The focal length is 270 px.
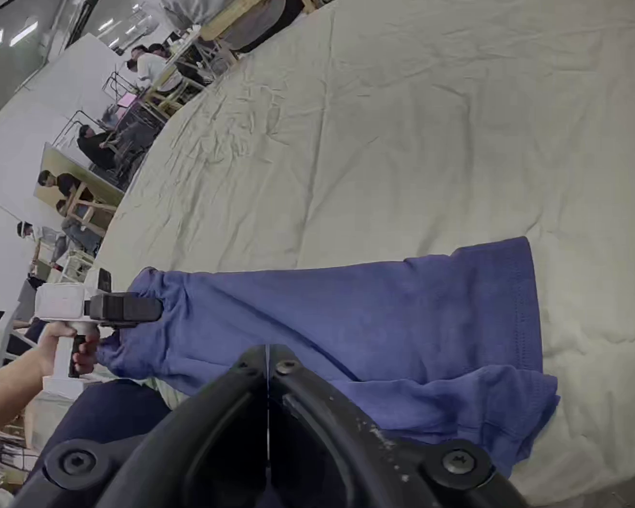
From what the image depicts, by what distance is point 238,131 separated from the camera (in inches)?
20.60

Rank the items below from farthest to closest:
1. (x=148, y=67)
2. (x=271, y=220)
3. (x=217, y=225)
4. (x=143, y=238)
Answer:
(x=148, y=67), (x=143, y=238), (x=217, y=225), (x=271, y=220)

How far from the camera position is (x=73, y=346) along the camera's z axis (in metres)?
0.282

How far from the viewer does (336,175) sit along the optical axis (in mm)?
301

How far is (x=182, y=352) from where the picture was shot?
0.281 meters

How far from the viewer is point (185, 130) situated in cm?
82.0

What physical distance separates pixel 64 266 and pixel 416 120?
10.112 ft

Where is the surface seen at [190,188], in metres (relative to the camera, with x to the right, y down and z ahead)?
(-0.271, -0.139, 0.532)

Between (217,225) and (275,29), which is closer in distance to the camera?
(217,225)

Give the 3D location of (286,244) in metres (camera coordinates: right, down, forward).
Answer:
(-0.034, -0.011, 0.299)

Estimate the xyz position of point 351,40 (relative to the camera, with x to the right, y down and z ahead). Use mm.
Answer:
(88, -422, 437)

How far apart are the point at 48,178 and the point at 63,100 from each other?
2542 mm

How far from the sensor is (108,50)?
372.6cm

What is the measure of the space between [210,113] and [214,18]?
0.598 metres

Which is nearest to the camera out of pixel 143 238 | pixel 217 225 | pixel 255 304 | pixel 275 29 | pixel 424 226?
pixel 424 226

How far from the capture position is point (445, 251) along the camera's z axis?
201mm

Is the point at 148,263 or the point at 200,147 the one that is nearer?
the point at 148,263

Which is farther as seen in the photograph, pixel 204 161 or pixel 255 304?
pixel 204 161

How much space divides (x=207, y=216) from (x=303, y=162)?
0.197 meters

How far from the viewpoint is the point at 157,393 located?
1.020ft

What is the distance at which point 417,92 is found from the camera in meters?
0.282

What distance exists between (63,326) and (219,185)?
0.362 meters

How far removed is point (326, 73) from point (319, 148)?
20.6 centimetres
